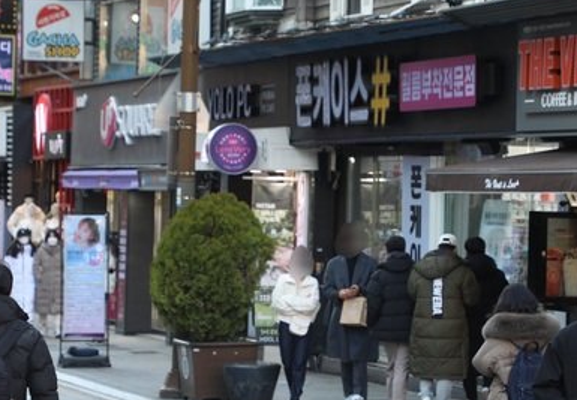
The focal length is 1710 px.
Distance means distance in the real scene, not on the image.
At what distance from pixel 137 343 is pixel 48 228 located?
2.34 metres

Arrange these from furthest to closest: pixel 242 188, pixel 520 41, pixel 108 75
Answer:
pixel 108 75, pixel 242 188, pixel 520 41

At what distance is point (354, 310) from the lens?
17.7 meters

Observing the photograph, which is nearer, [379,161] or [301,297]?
[301,297]

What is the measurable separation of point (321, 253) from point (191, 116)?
14.8ft

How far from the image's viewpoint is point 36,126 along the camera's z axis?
34.5 meters

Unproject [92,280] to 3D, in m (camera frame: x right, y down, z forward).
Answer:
(-2.64, 1.09, 23.08)

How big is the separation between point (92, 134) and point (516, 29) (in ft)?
45.7

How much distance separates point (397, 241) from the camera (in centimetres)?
1749

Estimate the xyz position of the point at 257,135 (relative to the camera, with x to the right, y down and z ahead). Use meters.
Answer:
(-0.44, -0.90, 23.84)

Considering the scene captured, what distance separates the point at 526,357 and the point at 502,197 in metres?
8.10

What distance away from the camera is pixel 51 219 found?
2785 cm

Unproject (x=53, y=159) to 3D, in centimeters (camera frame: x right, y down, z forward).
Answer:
(-463, -79, 3390)

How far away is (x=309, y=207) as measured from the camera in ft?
76.5

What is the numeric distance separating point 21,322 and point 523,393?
373 cm

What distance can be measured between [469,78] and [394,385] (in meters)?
3.73

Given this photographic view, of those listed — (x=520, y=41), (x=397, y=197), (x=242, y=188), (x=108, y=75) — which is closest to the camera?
(x=520, y=41)

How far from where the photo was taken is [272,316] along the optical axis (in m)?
23.0

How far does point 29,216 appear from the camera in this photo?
2922 cm

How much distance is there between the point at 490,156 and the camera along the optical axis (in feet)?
62.3

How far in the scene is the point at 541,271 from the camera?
18.5 m

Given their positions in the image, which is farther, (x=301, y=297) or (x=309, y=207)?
(x=309, y=207)

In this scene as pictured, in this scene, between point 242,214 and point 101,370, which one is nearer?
point 242,214
